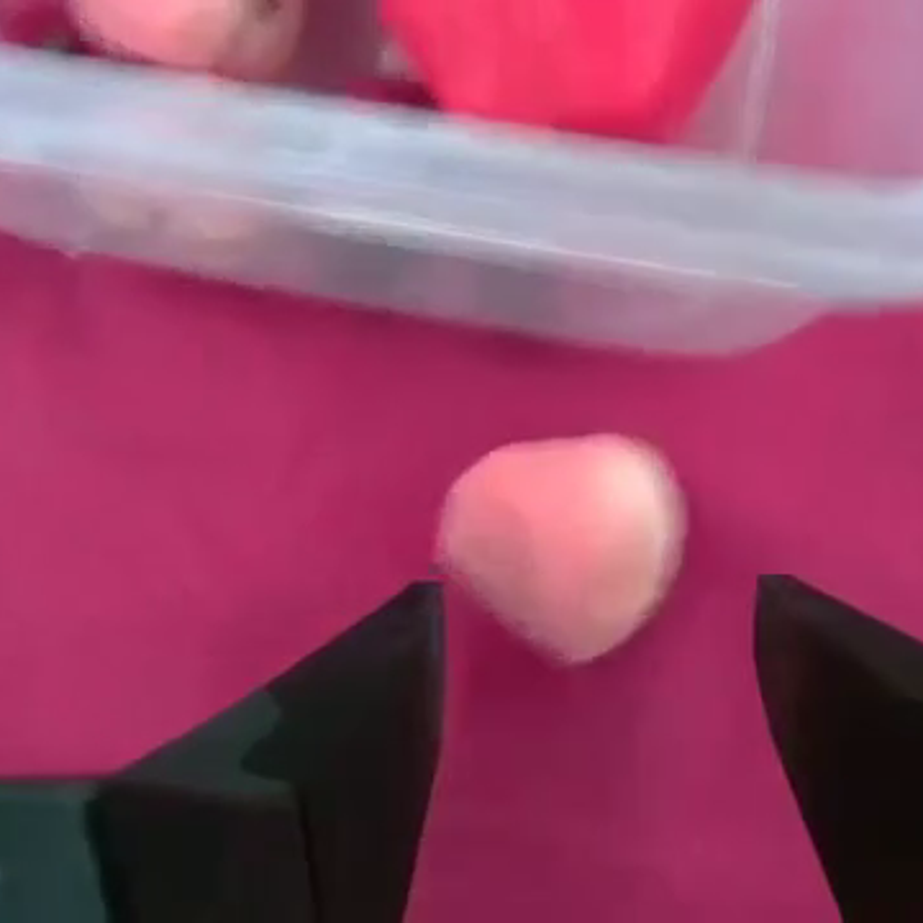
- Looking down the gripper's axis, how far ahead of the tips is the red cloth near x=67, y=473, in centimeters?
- 3.1 centimeters.
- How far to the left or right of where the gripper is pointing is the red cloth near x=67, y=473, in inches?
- That's 3.3 inches to the left.
